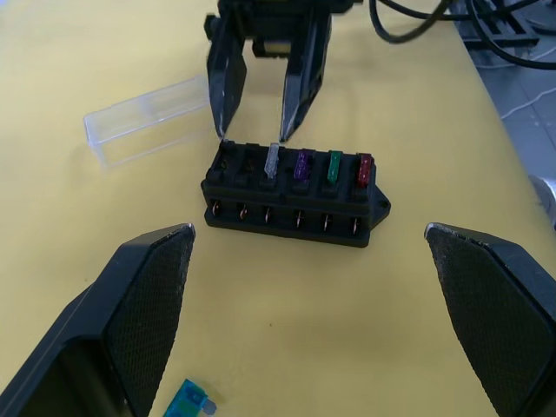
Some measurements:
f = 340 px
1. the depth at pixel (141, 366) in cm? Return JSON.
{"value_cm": 6.6}
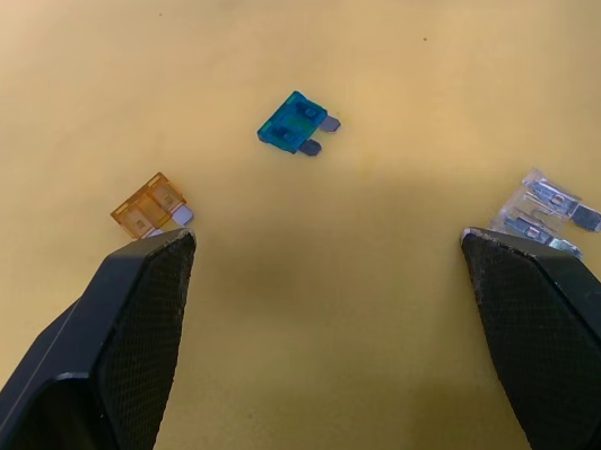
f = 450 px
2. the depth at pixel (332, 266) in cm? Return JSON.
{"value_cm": 10.6}
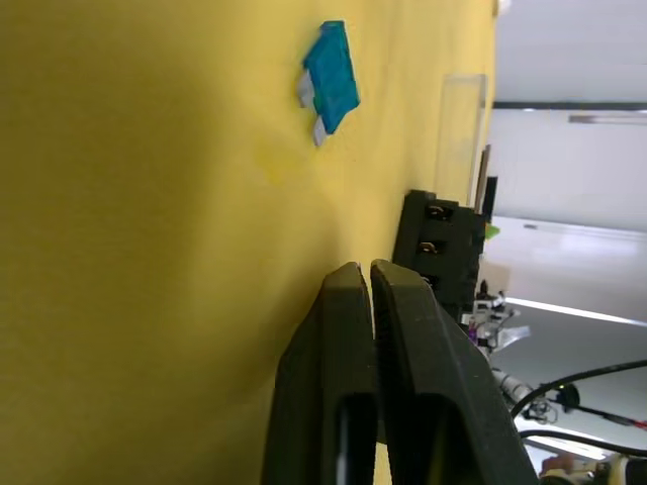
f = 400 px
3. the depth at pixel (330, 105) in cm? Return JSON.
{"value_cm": 8.6}
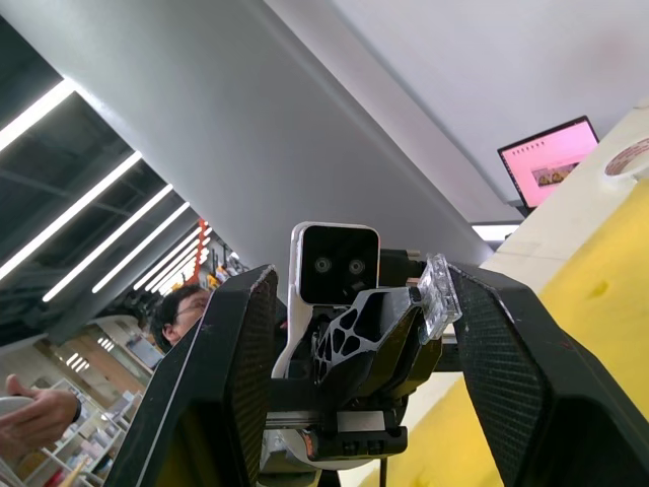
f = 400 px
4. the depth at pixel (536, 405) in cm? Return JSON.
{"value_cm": 6.2}
